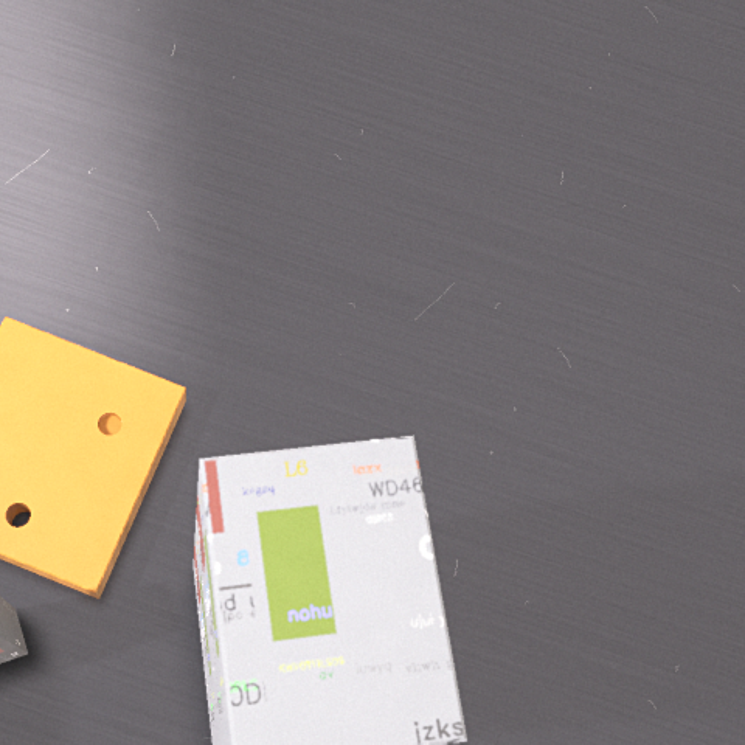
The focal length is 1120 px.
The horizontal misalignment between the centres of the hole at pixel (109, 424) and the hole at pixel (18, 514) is 4.2 cm.
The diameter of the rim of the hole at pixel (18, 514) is 0.8 cm.
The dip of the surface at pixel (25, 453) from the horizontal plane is 0 degrees.
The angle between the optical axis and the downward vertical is 21 degrees.
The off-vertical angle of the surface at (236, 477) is 90 degrees.
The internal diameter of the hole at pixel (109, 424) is 0.8 cm.
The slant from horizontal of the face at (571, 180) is 0 degrees.
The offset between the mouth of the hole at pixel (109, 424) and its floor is 0.4 cm.
